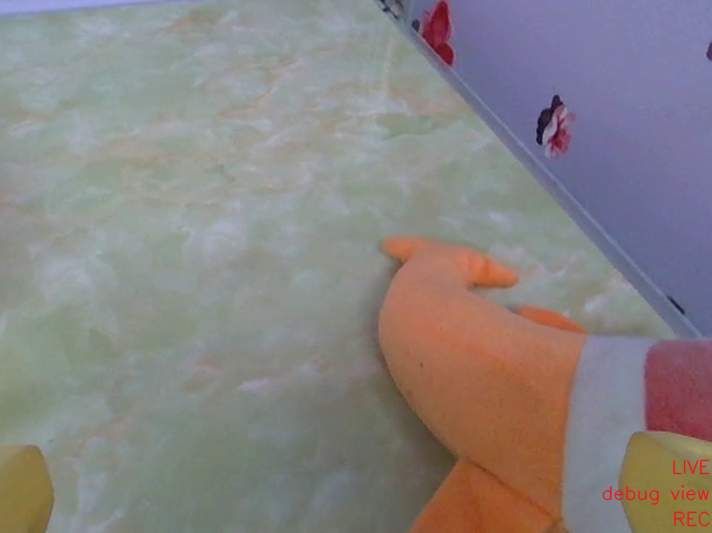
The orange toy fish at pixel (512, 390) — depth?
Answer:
The camera is 19.0 cm from the orange toy fish at pixel (512, 390).
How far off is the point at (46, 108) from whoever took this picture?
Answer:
Roughly 35.1 cm.
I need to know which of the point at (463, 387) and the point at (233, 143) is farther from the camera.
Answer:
My answer is the point at (233, 143).
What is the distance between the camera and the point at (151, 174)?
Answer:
Roughly 32.5 cm from the viewpoint.
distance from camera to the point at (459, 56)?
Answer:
Approximately 52.6 cm.
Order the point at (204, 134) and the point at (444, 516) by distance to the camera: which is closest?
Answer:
The point at (444, 516) is nearer the lens.
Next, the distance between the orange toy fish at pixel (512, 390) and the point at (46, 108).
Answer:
About 32.8 cm apart.
